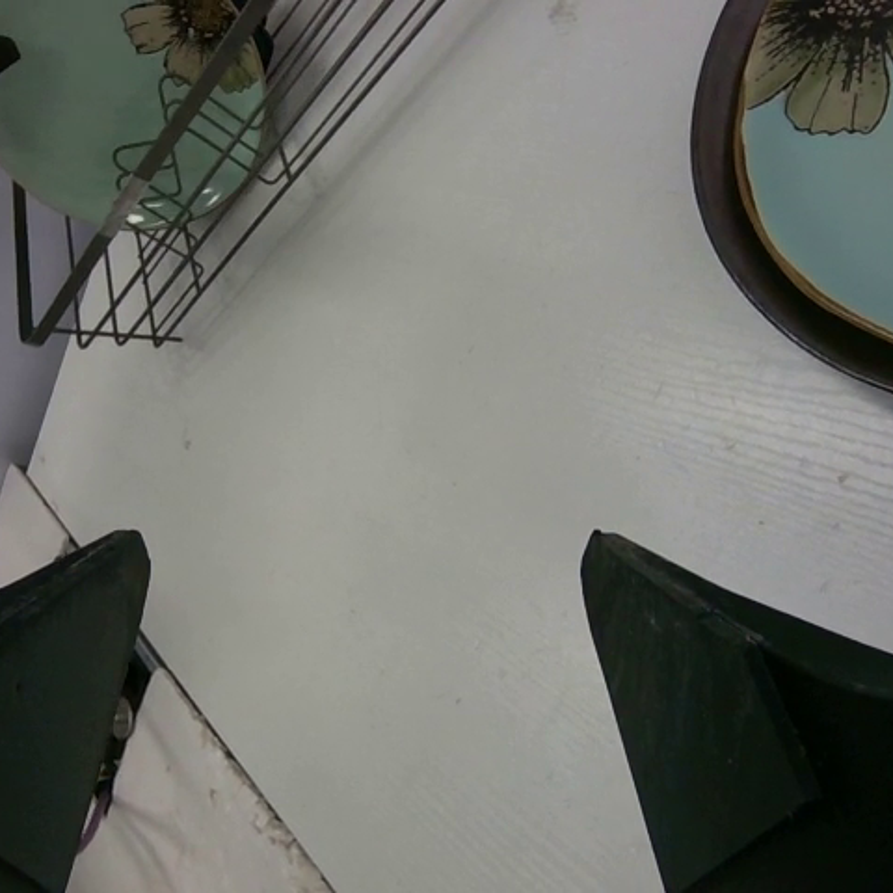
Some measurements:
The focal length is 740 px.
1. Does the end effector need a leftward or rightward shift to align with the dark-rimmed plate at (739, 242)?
Right, no doubt.
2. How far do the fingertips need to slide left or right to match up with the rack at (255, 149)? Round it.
My estimate is 0.07 meters to the left.
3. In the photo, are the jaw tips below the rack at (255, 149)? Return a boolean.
True.
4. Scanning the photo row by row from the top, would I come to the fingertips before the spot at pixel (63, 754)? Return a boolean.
True.
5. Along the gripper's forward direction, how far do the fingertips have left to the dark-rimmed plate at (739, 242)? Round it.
0.12 meters from the fingertips.
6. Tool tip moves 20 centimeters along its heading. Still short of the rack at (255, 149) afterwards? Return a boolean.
true
